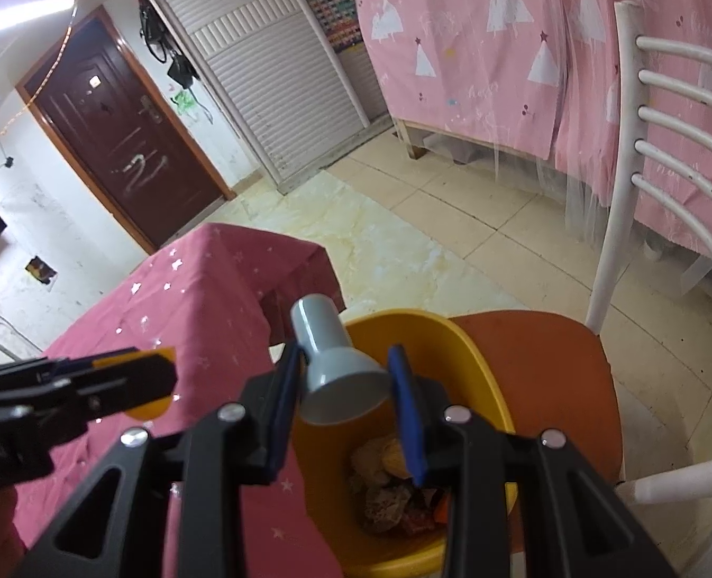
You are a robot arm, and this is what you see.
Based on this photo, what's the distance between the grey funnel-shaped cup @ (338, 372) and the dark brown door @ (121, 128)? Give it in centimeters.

272 cm

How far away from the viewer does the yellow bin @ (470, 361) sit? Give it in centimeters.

25 cm

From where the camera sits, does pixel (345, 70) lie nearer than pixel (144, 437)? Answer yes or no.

no

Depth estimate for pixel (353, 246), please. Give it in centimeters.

144 cm

